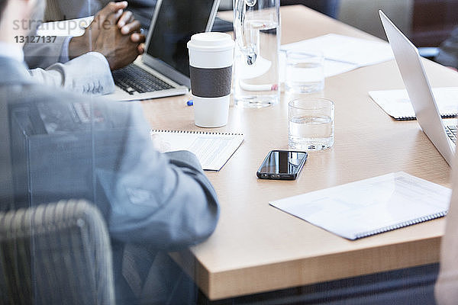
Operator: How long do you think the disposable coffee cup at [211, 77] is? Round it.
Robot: 0.2 m.
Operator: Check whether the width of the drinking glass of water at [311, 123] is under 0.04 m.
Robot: No.
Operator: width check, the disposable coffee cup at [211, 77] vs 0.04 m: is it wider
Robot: Yes.
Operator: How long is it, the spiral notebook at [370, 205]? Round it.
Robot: 0.3 m.
